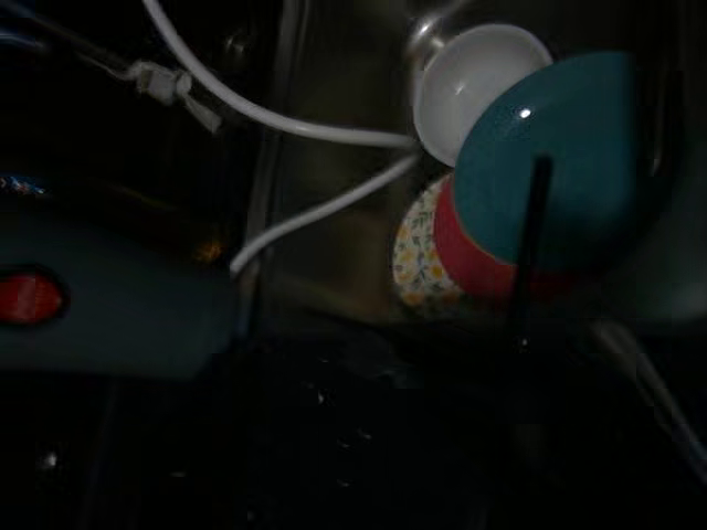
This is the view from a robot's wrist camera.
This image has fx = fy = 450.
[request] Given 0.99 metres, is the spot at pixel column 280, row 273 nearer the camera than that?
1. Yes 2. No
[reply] 1
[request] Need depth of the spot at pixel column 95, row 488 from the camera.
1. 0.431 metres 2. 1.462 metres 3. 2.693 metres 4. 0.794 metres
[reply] 1
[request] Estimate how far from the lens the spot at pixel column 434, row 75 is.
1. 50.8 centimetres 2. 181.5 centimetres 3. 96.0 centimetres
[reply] 1
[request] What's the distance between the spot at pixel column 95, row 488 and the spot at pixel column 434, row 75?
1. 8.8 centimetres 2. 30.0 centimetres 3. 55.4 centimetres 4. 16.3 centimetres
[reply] 3
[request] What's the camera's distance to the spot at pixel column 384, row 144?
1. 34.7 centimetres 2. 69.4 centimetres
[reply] 1
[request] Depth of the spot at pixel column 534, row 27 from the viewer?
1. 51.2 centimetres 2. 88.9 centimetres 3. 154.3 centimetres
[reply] 1
